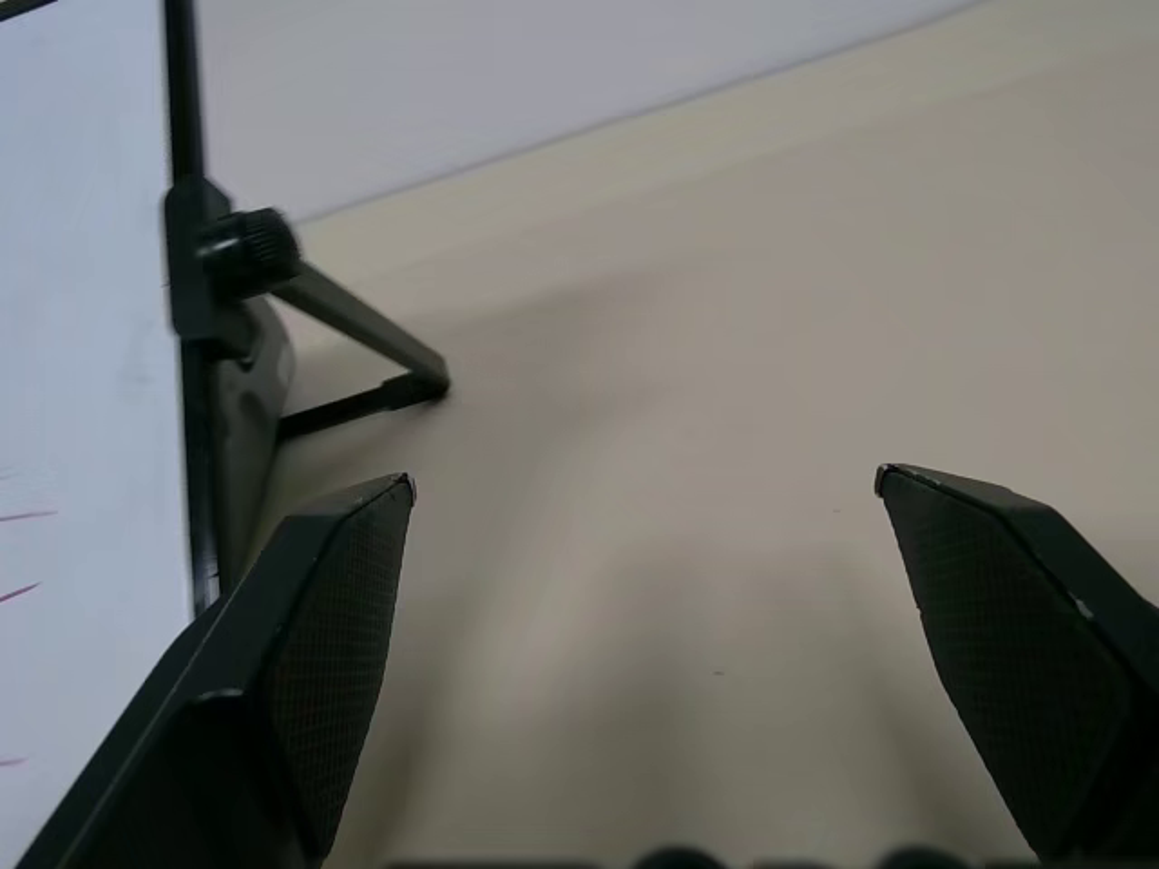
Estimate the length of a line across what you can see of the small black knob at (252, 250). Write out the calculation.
Actual span ≈ 1.5 cm
Edges: (207, 273), (290, 231)
Span in the image = √((290 − 207)² + (273 − 231)²) = 93 px
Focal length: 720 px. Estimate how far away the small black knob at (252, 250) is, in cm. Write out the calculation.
Depth = focal length × actual span / span in the image = 720 × 1.5 / 93 = 11.6 cm
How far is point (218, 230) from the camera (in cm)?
11.9
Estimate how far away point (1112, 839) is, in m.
0.063
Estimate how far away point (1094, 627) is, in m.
0.061
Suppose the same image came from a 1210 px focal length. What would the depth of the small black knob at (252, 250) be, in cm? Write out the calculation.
Depth = focal length × actual span / span in the image = 1210 × 1.5 / 93 = 19.5 cm
